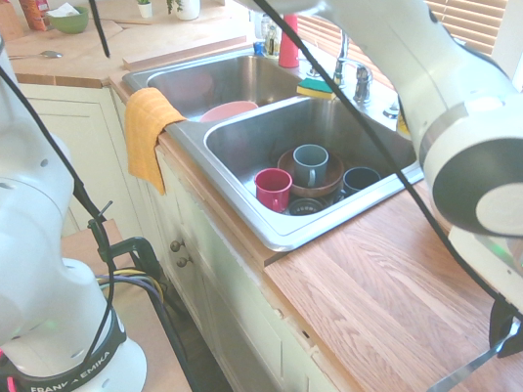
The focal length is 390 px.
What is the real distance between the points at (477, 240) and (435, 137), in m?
0.184
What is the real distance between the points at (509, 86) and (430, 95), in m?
0.057
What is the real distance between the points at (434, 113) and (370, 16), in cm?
9.0
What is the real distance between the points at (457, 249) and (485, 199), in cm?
21.4
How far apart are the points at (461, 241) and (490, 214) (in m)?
0.191
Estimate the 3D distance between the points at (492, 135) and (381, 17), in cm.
12.2
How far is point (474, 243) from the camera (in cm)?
41.1
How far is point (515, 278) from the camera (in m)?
0.374
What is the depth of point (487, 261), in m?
0.402
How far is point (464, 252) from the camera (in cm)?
42.8
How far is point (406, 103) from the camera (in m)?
0.349
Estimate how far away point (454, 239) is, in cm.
43.8
